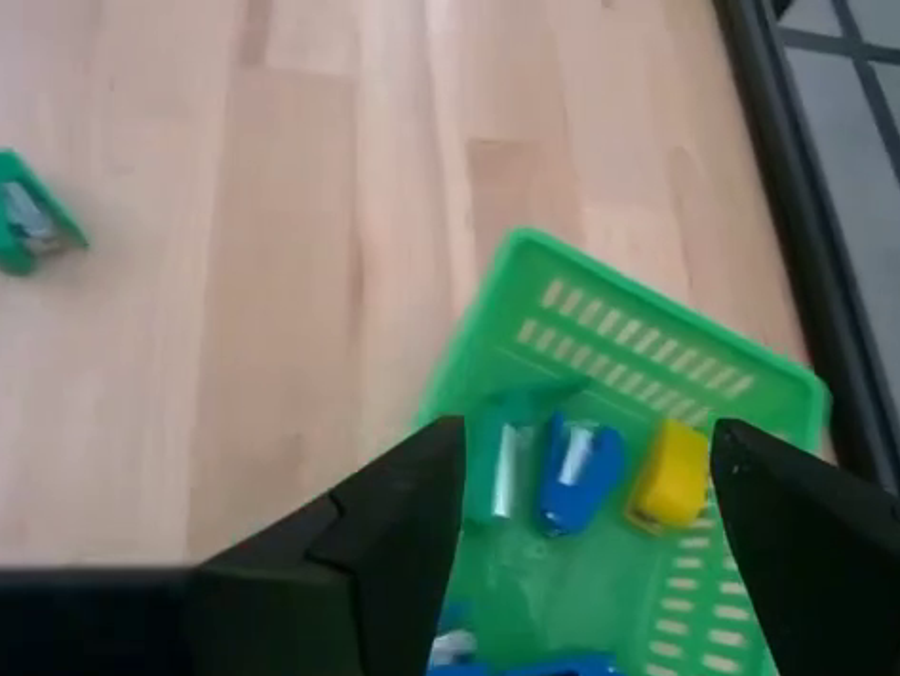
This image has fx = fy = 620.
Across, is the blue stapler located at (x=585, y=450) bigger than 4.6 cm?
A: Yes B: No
B

